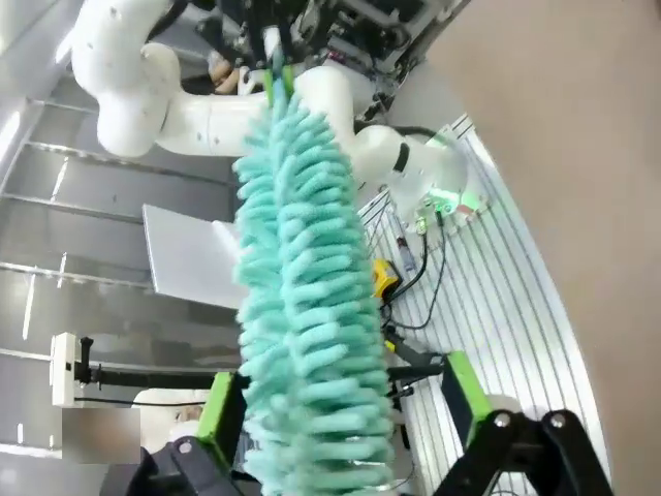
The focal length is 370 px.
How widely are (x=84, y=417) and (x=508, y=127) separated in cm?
160.5

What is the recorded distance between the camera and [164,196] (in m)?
3.289

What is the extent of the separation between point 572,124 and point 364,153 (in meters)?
0.363

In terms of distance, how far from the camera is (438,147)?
780 millimetres

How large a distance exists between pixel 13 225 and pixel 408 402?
3285 mm

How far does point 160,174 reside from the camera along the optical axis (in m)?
3.364

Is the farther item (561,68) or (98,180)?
(98,180)

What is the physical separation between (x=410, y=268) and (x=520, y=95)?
477mm

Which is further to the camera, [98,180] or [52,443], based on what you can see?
[98,180]

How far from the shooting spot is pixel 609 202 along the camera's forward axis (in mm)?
392

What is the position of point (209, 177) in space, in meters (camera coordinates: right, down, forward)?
(-1.249, -0.804, 3.608)

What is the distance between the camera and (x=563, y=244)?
17.66 inches

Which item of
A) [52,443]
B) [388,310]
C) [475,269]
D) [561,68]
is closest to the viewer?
[561,68]

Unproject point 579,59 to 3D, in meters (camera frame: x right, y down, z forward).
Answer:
(0.385, -0.304, 0.425)

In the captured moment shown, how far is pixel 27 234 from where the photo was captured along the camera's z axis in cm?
236.9

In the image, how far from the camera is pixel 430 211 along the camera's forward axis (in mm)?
790

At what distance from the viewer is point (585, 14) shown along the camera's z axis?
1.328ft

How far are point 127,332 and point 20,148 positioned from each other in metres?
2.150

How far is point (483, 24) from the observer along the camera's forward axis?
1.938ft

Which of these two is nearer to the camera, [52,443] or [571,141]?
[571,141]

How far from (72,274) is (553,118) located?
3.132 meters

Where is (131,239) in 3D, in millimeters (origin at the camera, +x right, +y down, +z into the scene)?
(-1733, -144, 2909)

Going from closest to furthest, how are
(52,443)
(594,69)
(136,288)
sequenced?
(594,69) < (52,443) < (136,288)
